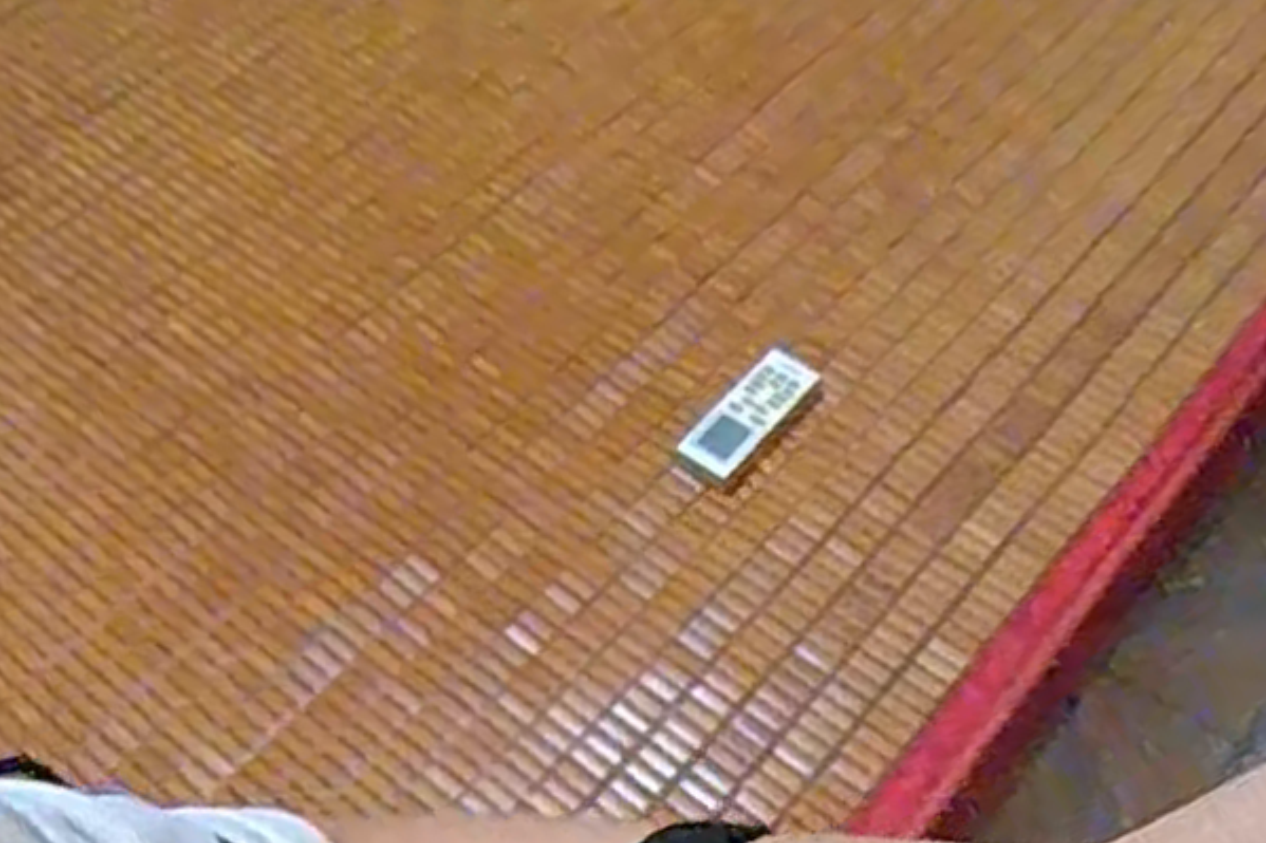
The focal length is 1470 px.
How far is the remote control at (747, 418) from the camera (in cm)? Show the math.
Edges: (803, 359), (692, 478)
Physical span parallel to the image plane ≈ 12.1 cm
Apparent span = √((803 - 692)² + (478 - 359)²) = 163 px
Distance = focal length × physical span / apparent span = 1470 × 12.1 / 163 = 109.1 cm
